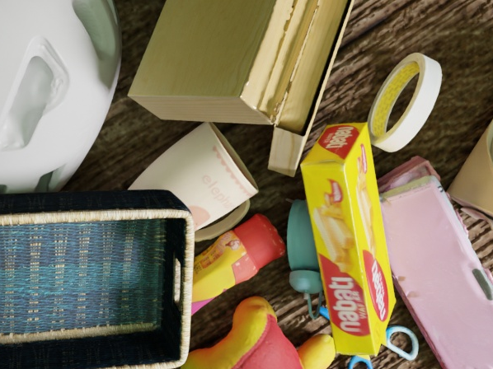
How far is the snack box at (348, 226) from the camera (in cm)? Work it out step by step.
Opposite edges: (331, 126), (367, 356)
True size ≈ 21.7 cm
Size in pixels = √((367 − 331)² + (356 − 126)²) = 233 px
Focal length ≈ 760 px
Depth = focal length × true size / size in pixels = 760 × 21.7 / 233 = 70.8 cm
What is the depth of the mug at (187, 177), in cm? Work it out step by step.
Opposite edges: (134, 189), (210, 122)
True size ≈ 9.6 cm
Size in pixels = √((210 − 134)² + (189 − 122)²) = 101 px
Depth = focal length × true size / size in pixels = 760 × 9.6 / 101 = 72.2 cm
